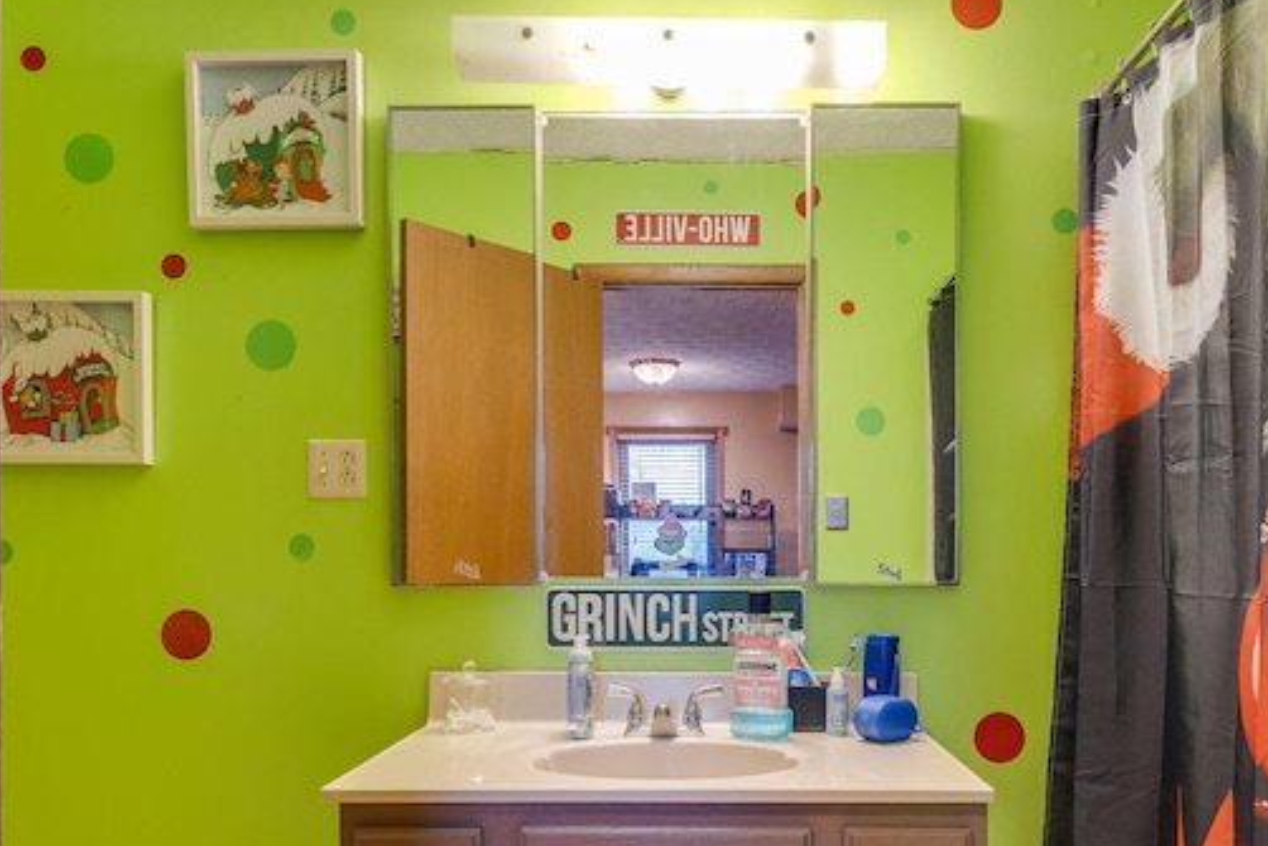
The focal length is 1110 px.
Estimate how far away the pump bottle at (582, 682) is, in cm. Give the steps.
Opposite edges: (581, 637), (579, 740)
Real span ≈ 18.4 cm
Apparent span = sqrt((581 - 579)^2 + (740 - 637)^2) = 103 px
Distance from the camera = focal length * real span / apparent span = 1110 * 18.4 / 103 = 198.3 cm
